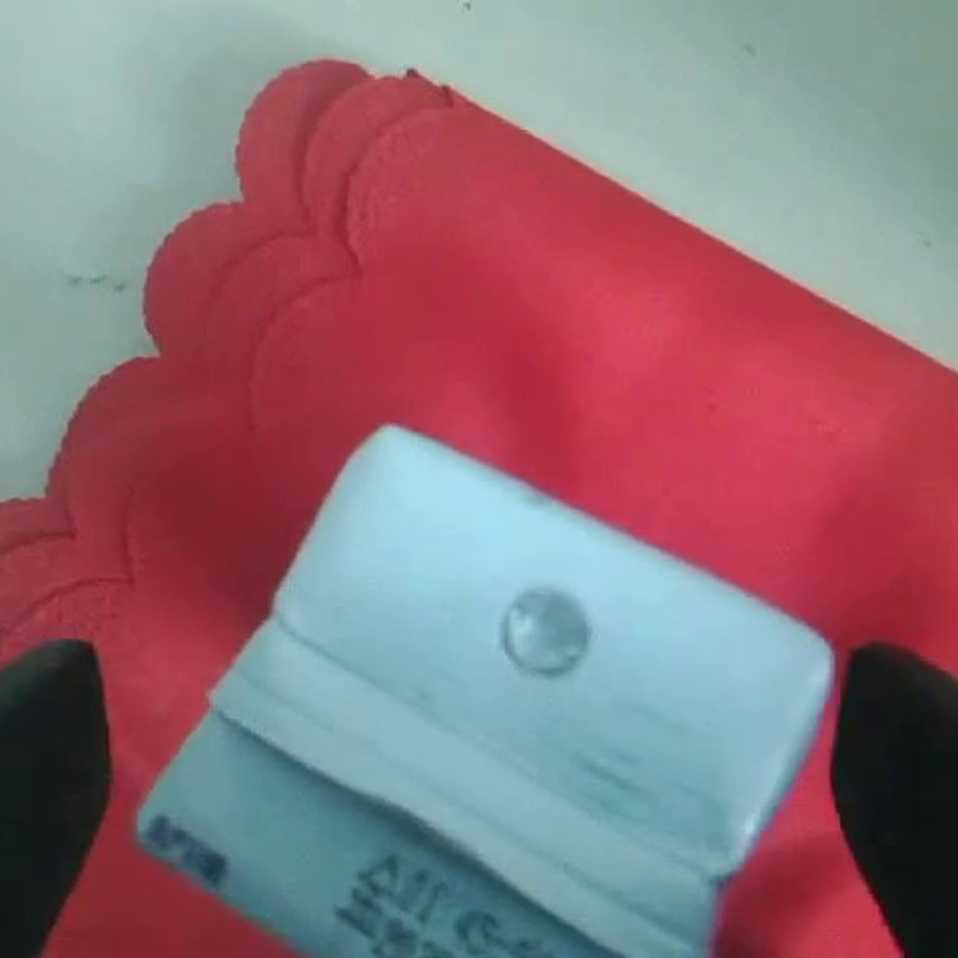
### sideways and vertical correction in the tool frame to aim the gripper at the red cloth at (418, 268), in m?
0.008 to the left / 0.037 up

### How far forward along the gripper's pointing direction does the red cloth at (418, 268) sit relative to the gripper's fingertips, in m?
0.086

